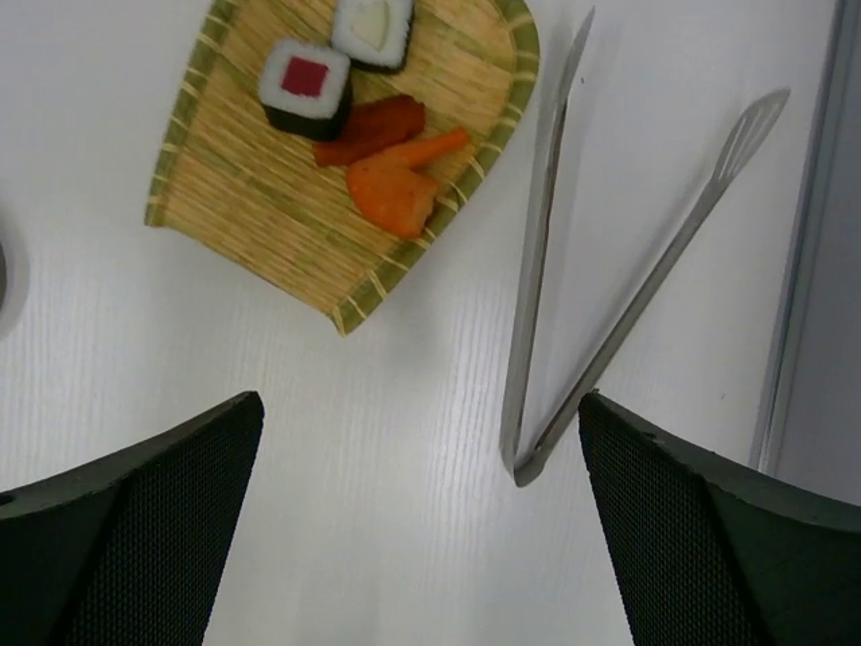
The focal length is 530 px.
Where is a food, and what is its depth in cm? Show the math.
Location: (303, 90)
Endpoints: (293, 134), (319, 46)
Size in the image = sqrt((319 - 293)^2 + (134 - 46)^2) = 92 px
Physical size: about 4.6 cm
Depth = focal length * physical size / size in the image = 530 * 4.6 / 92 = 26.5 cm
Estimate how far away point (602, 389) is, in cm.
32.9
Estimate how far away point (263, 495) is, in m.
0.319
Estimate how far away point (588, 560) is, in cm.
33.7
